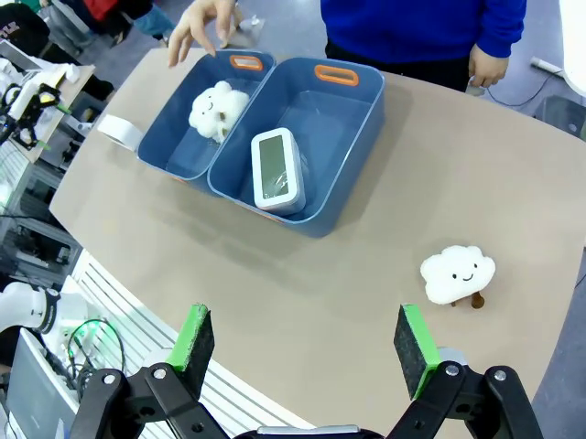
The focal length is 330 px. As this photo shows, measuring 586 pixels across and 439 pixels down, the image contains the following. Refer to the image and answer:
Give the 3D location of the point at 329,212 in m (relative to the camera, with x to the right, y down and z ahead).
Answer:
(0.047, -0.018, 0.443)

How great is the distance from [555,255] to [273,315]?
0.44 meters

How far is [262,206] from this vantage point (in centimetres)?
48.6

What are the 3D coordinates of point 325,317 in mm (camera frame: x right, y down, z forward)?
(45, 131, 464)

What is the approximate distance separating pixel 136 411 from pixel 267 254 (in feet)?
1.44

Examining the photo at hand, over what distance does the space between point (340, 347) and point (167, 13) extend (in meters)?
3.68

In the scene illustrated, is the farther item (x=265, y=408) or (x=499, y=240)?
(x=265, y=408)

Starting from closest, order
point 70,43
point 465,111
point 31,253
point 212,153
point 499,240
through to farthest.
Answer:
point 499,240 → point 465,111 → point 212,153 → point 31,253 → point 70,43

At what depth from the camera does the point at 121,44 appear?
2.98 meters

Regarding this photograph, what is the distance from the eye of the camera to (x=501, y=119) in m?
0.47

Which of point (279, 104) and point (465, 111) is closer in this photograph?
point (465, 111)

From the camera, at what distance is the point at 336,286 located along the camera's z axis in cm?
47.4

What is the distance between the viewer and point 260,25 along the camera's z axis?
2169mm

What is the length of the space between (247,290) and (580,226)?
542mm

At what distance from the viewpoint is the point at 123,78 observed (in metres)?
2.63

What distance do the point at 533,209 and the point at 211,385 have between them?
68.4cm

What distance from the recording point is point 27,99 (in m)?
0.44

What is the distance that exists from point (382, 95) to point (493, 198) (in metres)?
0.23

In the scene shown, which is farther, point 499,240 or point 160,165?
point 160,165

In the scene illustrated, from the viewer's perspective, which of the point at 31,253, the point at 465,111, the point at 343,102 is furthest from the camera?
the point at 31,253

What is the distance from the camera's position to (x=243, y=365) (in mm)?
477

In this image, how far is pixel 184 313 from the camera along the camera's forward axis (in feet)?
1.77

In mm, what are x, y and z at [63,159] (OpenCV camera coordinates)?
(-1842, -535, 2174)
